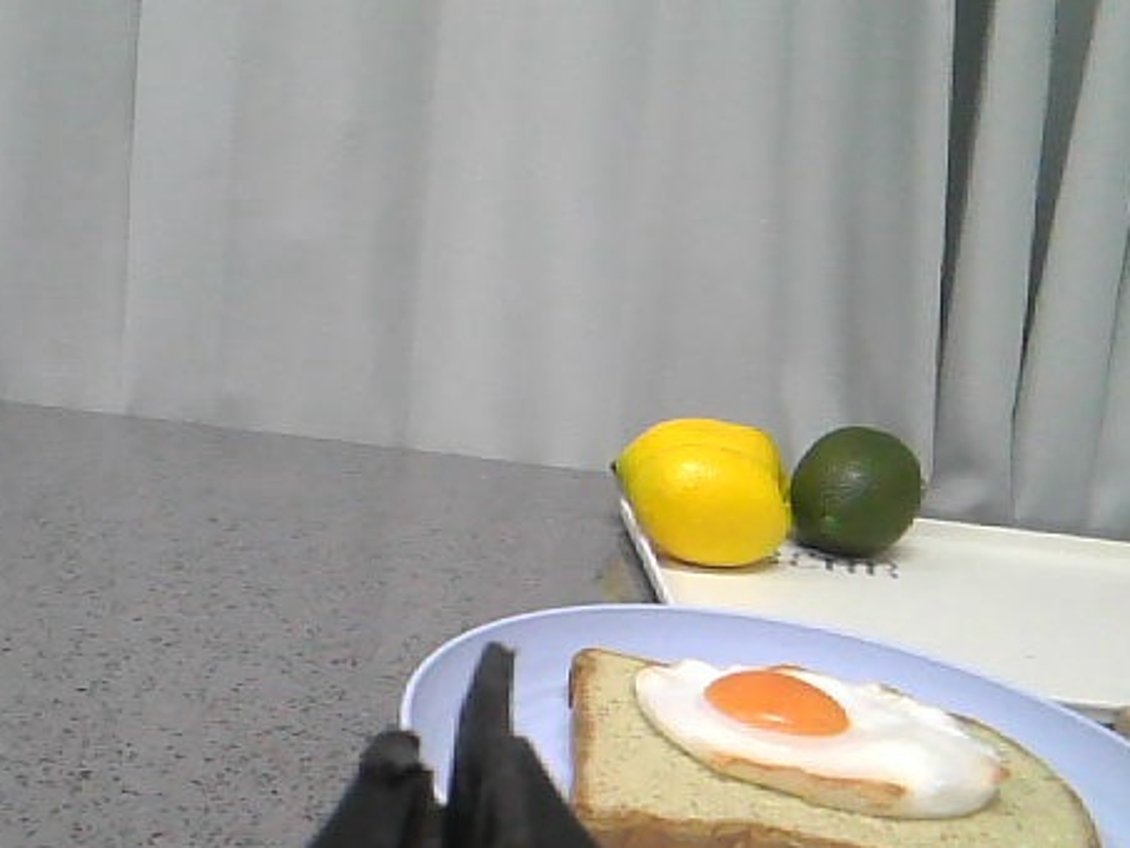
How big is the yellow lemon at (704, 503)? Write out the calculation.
Physical size: about 7.4 cm
Edge pixels: (632, 503), (787, 503)
Size in pixels = 787 - 632 = 155 px
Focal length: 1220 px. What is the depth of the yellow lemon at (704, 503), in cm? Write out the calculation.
Distance from the camera = focal length * physical size / size in pixels = 1220 * 7.4 / 155 = 58.2 cm
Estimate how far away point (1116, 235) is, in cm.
75.7
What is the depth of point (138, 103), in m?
0.727
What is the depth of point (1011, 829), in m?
0.323
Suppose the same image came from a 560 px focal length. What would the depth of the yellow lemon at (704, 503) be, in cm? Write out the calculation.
Distance from the camera = focal length * physical size / size in pixels = 560 * 7.4 / 155 = 26.7 cm
